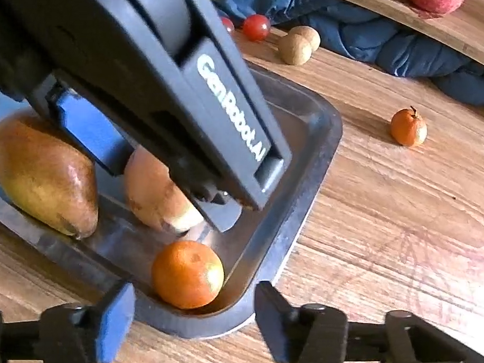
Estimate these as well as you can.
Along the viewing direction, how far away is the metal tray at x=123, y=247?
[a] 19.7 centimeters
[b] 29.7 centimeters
[a] 19.7 centimeters
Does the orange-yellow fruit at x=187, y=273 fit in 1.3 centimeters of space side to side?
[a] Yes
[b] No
[b] No
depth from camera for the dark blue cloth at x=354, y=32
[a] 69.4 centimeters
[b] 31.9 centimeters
[b] 31.9 centimeters
